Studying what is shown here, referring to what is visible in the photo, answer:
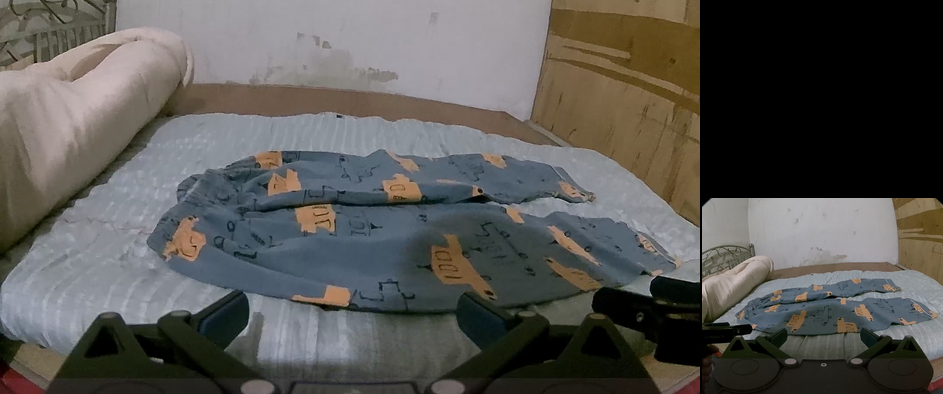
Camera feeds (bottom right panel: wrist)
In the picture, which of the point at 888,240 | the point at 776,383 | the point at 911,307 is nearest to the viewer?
the point at 776,383

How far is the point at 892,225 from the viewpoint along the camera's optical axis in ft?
3.349

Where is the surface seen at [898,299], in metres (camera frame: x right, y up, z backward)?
(0.245, 0.009, -0.312)

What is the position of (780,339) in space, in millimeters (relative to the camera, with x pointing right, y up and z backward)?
(-46, -39, -108)

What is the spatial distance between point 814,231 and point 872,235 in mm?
778

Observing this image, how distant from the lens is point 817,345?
19.4 cm

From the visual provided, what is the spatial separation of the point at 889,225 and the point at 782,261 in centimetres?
164.1

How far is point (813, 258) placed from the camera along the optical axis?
1488 mm

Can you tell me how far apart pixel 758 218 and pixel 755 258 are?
119.2 centimetres

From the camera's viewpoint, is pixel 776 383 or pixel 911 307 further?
pixel 911 307

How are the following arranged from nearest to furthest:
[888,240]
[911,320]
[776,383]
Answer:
[776,383] → [911,320] → [888,240]

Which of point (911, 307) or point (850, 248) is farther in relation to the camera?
point (850, 248)

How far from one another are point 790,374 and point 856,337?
0.173 m

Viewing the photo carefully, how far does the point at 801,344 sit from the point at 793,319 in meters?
0.106

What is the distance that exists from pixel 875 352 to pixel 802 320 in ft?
0.797

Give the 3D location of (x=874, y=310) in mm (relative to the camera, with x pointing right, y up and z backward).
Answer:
(130, -22, -269)

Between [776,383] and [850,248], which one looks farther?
[850,248]

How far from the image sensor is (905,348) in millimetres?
66

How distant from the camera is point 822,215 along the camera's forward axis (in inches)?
46.03

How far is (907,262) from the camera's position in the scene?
3.200 ft

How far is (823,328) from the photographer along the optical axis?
0.240 metres

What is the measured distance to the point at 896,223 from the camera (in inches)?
38.21

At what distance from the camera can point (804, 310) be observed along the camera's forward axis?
0.327 metres
